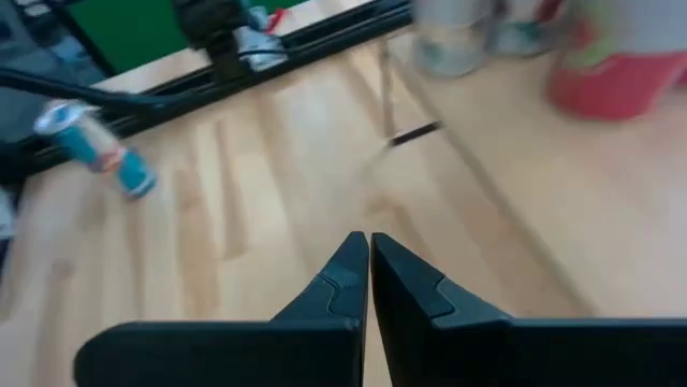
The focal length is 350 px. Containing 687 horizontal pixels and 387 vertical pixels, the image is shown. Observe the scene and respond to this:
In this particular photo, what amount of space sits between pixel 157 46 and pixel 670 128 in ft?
5.354

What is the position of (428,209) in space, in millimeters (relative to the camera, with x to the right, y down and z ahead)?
(96, 18, 383)

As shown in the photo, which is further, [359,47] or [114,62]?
[114,62]

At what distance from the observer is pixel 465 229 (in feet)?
1.190

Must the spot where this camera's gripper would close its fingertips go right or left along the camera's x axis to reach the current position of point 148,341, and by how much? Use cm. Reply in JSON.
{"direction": "left", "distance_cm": 2.9}

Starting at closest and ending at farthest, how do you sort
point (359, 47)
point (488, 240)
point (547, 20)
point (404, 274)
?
point (404, 274)
point (547, 20)
point (488, 240)
point (359, 47)

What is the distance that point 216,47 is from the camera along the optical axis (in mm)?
509

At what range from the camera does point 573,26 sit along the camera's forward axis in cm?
20.4

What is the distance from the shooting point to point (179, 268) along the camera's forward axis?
403 millimetres

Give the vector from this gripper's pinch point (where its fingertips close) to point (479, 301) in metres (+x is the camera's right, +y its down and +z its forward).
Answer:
(0.015, 0.002, -0.044)

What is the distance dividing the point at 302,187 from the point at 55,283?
32.4 cm

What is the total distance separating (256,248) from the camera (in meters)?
0.398

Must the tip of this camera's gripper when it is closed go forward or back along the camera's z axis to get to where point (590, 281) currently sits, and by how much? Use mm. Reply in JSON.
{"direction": "forward", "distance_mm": 69}

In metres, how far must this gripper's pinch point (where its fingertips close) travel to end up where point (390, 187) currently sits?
0.304

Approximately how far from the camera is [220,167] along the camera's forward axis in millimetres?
479

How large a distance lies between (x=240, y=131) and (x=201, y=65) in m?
0.216

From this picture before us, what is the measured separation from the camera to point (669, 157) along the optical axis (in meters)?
0.206

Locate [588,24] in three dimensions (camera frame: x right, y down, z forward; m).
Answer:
(0.137, -0.093, 0.191)

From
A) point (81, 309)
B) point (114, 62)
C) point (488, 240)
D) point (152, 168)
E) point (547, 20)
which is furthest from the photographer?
point (114, 62)

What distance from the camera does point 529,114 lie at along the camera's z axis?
0.796 ft

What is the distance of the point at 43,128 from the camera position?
370 millimetres

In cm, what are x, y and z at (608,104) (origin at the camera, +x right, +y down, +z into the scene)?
(16.5, -5.4, 21.4)

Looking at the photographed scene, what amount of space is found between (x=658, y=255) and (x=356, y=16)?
0.545m

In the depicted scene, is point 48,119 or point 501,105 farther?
point 48,119

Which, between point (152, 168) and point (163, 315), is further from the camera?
point (152, 168)

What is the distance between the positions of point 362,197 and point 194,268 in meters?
0.209

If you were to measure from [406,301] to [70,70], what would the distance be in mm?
2726
